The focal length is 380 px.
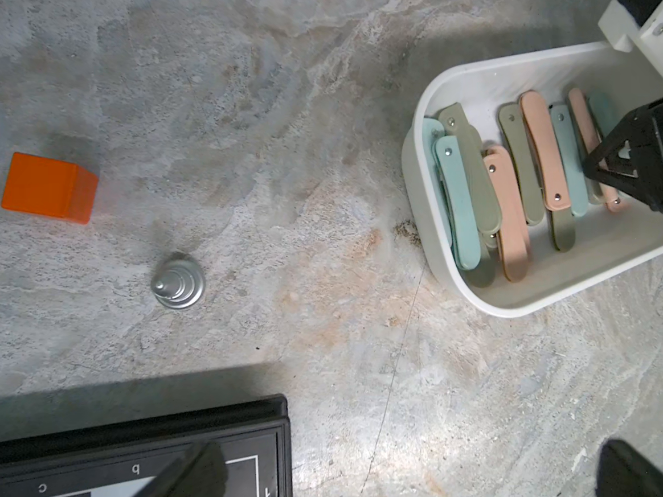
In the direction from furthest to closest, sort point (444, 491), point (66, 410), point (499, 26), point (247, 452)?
1. point (499, 26)
2. point (444, 491)
3. point (66, 410)
4. point (247, 452)

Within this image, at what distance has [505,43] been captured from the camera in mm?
318

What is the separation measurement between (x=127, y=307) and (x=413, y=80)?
0.252 meters

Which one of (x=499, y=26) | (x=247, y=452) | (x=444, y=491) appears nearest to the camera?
(x=247, y=452)

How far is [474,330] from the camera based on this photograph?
30.0 centimetres

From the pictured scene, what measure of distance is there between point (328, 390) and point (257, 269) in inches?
3.71

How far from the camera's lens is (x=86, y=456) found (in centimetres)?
22.3

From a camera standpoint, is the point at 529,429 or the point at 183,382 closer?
the point at 183,382

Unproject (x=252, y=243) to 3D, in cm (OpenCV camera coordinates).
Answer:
(-5.1, -0.3, 28.0)

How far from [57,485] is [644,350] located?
0.447 meters

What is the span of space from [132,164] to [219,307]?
0.331 feet

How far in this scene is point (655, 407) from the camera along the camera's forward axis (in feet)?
1.054

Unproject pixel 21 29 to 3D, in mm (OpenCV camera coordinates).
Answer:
(-180, -124, 268)

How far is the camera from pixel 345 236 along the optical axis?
0.289 m

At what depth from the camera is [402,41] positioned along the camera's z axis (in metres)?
0.303

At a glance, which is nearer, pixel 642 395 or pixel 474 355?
pixel 474 355

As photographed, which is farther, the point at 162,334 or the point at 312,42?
the point at 312,42

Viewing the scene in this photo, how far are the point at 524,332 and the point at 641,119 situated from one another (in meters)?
0.177

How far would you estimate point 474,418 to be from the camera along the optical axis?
0.295m

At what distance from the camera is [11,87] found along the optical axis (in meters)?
0.266

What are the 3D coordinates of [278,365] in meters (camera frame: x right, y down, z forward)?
(-0.033, 0.075, 0.277)

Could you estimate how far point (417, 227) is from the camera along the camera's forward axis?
297mm

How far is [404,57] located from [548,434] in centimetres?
32.2
